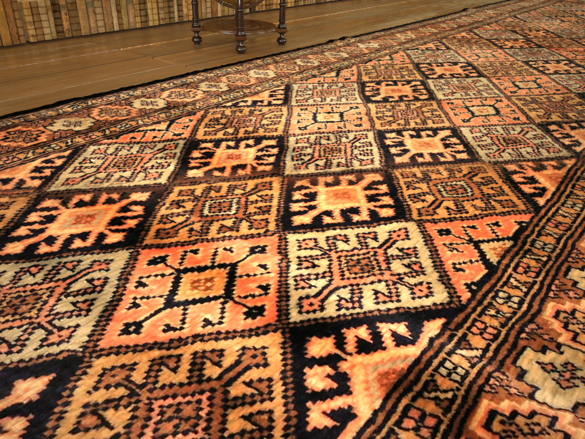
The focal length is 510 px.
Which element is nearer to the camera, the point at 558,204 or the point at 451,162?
the point at 558,204

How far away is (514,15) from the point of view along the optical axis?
379 inches

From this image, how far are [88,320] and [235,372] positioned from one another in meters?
0.65

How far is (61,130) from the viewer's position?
371 centimetres

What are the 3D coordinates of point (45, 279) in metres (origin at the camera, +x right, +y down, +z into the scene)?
(-1.06, 0.22, 2.18)

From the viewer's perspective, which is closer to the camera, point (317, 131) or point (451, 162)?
point (451, 162)

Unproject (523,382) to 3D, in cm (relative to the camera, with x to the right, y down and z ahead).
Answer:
(81, 53, 177)

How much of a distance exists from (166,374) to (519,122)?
3672 millimetres

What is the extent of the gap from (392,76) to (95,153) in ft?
10.9

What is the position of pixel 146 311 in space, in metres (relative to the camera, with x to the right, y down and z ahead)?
(-0.58, 0.33, 2.03)

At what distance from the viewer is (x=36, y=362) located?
178cm

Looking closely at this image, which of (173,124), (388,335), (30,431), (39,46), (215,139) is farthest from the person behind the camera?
(39,46)

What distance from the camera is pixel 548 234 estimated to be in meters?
2.63

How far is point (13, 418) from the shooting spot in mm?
1572

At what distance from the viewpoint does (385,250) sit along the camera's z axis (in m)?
2.48

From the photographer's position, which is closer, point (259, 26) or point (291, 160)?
point (291, 160)

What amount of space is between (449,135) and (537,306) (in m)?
2.05

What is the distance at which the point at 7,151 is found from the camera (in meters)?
3.34

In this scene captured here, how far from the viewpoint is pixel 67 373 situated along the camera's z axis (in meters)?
1.74

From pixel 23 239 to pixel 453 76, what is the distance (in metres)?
4.64

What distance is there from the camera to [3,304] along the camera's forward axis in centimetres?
203

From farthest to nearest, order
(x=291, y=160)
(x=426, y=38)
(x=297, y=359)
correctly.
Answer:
1. (x=426, y=38)
2. (x=291, y=160)
3. (x=297, y=359)

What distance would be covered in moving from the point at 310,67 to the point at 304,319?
419 centimetres
